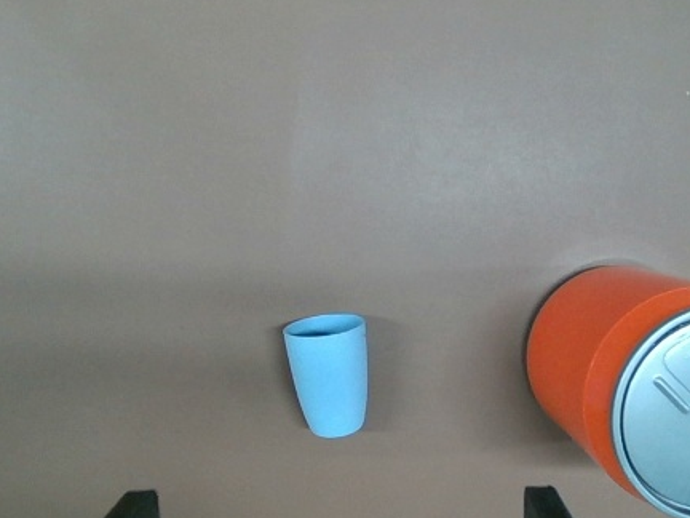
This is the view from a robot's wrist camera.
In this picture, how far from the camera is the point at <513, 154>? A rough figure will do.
Approximately 60 centimetres.
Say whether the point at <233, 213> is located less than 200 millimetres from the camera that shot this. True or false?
false
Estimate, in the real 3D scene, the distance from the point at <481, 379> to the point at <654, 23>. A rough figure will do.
About 39 centimetres, straight-line.
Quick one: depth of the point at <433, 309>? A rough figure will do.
62 centimetres.
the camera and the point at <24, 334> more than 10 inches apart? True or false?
true
